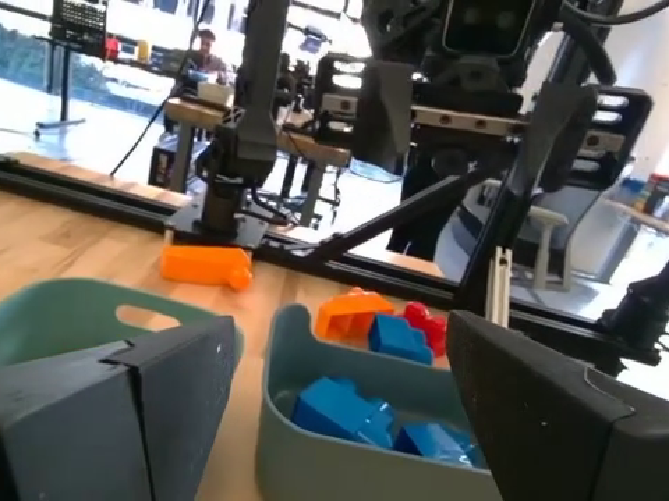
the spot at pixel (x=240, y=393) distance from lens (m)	0.36
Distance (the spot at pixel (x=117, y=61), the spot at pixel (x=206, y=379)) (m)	4.14
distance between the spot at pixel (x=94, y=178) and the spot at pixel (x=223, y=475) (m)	0.59
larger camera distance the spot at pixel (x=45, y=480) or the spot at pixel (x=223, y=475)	spot at pixel (x=223, y=475)
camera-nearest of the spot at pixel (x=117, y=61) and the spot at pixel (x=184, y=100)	spot at pixel (x=184, y=100)
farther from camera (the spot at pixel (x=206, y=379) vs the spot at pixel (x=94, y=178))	spot at pixel (x=94, y=178)
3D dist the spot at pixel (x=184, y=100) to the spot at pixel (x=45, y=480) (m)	2.04
